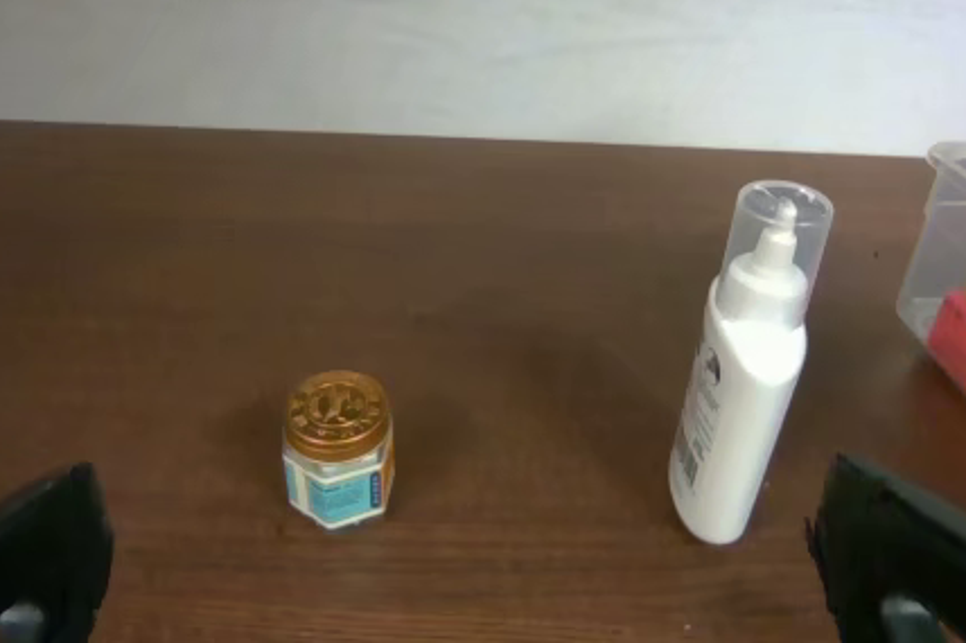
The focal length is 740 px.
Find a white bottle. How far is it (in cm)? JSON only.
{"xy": [754, 341], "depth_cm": 23.8}
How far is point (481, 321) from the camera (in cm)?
41.0
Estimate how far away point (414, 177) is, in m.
0.567
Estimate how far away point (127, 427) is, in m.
0.335
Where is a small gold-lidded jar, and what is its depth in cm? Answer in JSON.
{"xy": [339, 465], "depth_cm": 26.7}
